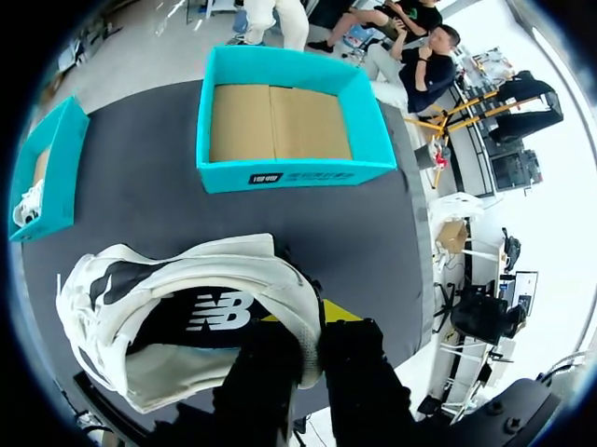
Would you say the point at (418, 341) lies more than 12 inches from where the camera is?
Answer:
yep
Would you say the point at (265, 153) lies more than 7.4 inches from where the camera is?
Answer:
yep
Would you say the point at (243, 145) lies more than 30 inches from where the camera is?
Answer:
nope
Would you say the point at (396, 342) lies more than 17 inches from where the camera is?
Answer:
yep
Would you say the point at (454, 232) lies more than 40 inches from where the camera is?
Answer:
yep
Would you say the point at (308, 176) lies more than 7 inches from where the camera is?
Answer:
yep
